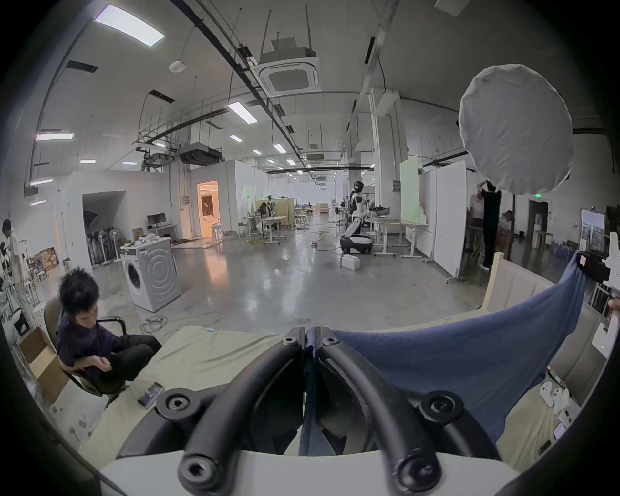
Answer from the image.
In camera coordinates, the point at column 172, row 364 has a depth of 0.60 m.
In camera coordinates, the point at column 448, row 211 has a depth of 2.41 m.
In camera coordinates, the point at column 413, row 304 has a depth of 1.87 m.
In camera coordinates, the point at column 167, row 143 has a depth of 4.68 m.
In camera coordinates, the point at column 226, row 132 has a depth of 5.85 m.
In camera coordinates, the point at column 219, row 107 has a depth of 3.86 m.
